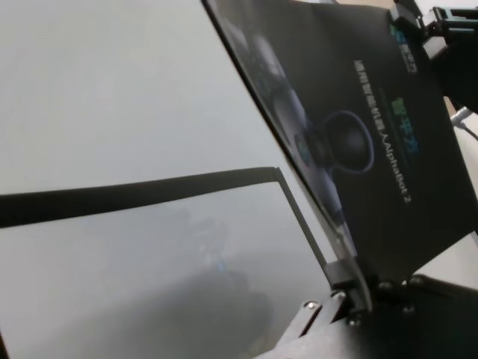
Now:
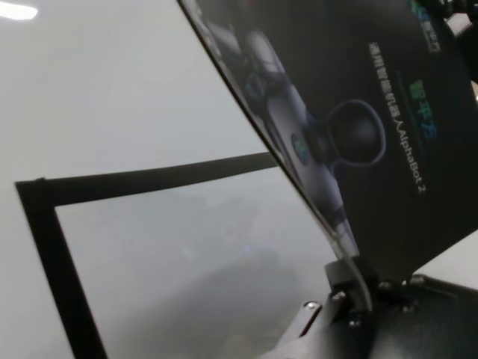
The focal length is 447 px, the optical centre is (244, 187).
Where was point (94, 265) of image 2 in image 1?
[19, 308]
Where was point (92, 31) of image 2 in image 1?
[28, 23]
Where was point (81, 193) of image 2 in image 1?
[6, 216]
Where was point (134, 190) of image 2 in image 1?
[75, 212]
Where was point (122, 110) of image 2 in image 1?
[62, 116]
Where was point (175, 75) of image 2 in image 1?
[129, 81]
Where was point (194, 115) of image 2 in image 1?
[151, 126]
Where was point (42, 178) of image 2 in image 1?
out of view
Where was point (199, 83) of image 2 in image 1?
[157, 91]
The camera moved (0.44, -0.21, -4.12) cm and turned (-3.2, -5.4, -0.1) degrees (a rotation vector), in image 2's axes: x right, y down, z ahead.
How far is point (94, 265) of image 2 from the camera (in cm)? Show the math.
Same point in image 1: (19, 308)
Lens distortion: small
Corrected for the turn = (19, 308) rotated by (3.2, 5.4, 0.1) degrees = (72, 277)
Disparity in x = 72 - 94 = -22 px
Pixels from centre = 72 - 244 = -172 px
Depth = (focal length * move right - pixels from centre * move ahead) / disparity = (447 * 0.44 - (-172) * (-4.12)) / (-22) = (196.68 - 708.64) / (-22) = -511.96 / (-22) = 23.3 cm
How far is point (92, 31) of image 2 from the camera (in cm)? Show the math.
Same point in image 1: (28, 23)
Lens distortion: small
Corrected for the turn = (28, 23) rotated by (3.2, 5.4, 0.1) degrees = (74, 1)
Disparity in y = 1 - 31 = -30 px
Pixels from centre = 1 - 187 = -186 px
Depth = (focal length * move down - pixels from centre * move ahead) / disparity = (447 * (-0.21) - (-186) * (-4.12)) / (-30) = (-93.87 - 766.32) / (-30) = -860.19 / (-30) = 28.7 cm
